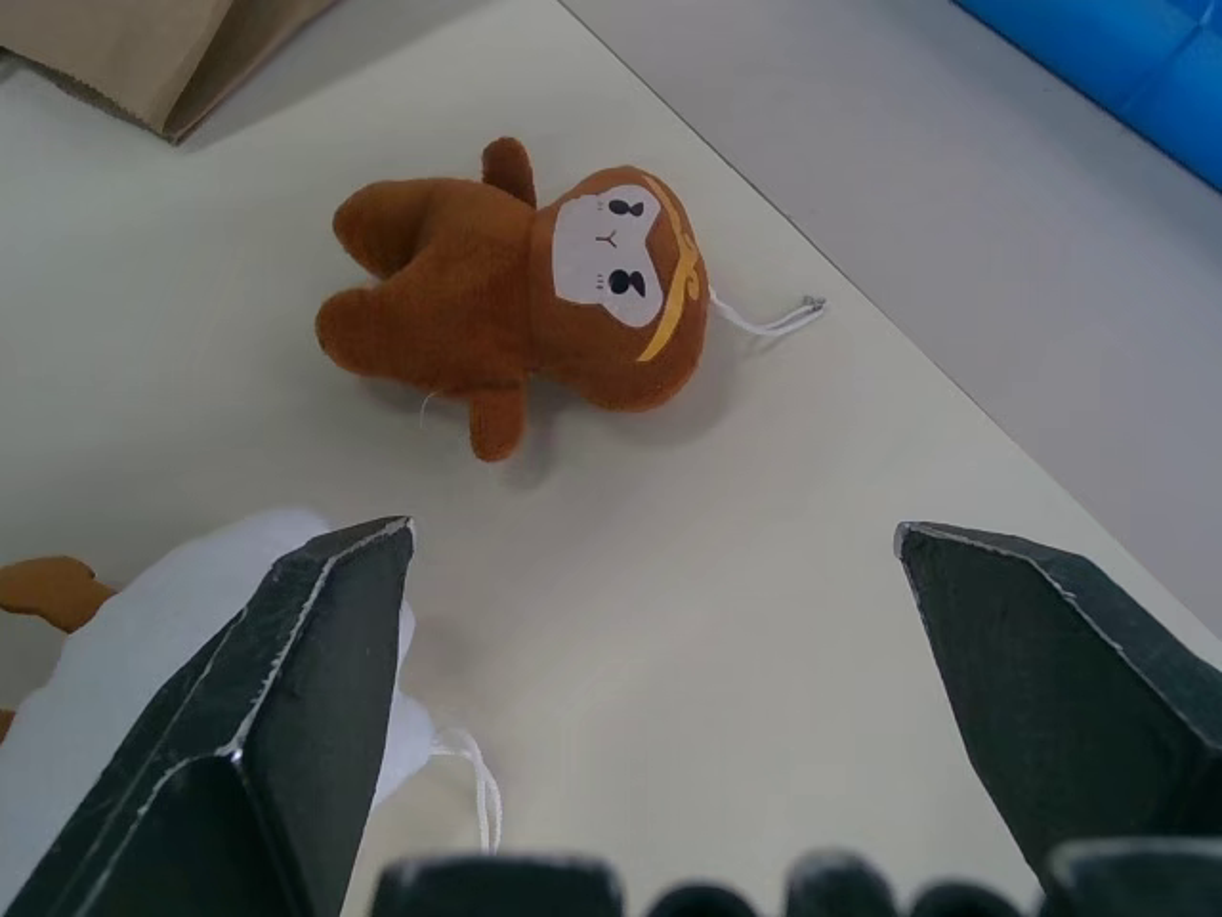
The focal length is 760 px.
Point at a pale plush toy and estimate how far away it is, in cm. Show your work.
Position in the image: (583, 291)
Edge pixels: (331, 356), (694, 233)
Span in the image = √((694 - 331)² + (356 - 233)²) = 383 px
Physical span ≈ 10.8 cm
Distance from the camera = focal length · physical span / span in the image = 760 · 10.8 / 383 = 21.4 cm
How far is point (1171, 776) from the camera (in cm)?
5.9
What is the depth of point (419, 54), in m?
0.28
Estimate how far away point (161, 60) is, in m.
0.23
